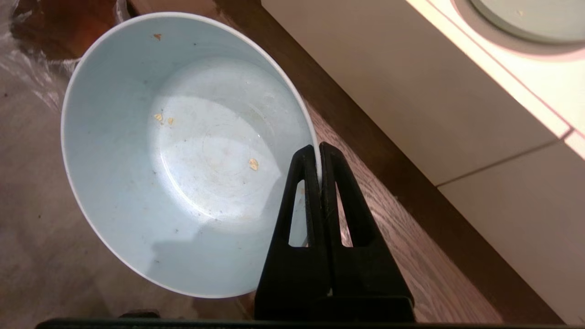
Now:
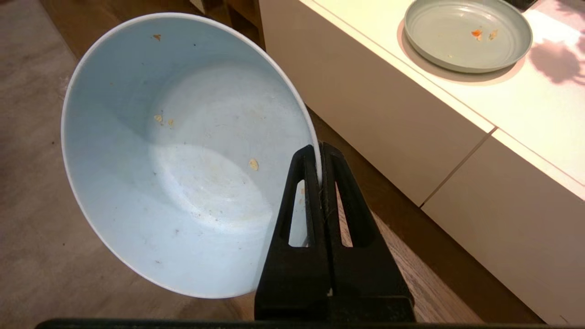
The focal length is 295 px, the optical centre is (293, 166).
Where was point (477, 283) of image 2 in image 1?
[485, 261]
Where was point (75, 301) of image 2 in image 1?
[62, 277]
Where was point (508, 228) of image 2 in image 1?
[546, 234]
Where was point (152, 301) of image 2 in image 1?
[143, 277]
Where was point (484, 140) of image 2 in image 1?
[551, 144]
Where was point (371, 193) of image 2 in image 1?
[379, 160]
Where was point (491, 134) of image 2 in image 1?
[565, 140]
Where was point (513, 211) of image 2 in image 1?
[560, 222]
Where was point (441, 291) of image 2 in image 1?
[447, 269]
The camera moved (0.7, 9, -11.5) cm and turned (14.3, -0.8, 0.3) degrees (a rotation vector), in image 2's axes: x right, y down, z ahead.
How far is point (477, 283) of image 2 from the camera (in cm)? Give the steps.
Match in image 1: (485, 261)
Lens distortion: small
Corrected for the turn = (485, 261) rotated by (-14.3, 0.8, -0.3) degrees = (516, 352)
Shift in y = 352 - 283 = 69 px
Pixels from centre = 352 - 166 = 186 px
Depth = (focal length * move down - pixels from centre * move ahead) / shift = (295 * 9 - 186 * (-11.5)) / 69 = (2655 - (-2139)) / 69 = 4794 / 69 = 69.5 cm
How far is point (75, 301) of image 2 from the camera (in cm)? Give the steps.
Match in image 1: (62, 277)
Lens distortion: small
Corrected for the turn = (62, 277) rotated by (-14.3, 0.8, -0.3) degrees = (38, 371)
Shift in y = 371 - 301 = 70 px
Pixels from centre = 371 - 166 = 205 px
Depth = (focal length * move down - pixels from centre * move ahead) / shift = (295 * 9 - 205 * (-11.5)) / 70 = (2655 - (-2357.5)) / 70 = 5012.5 / 70 = 71.6 cm
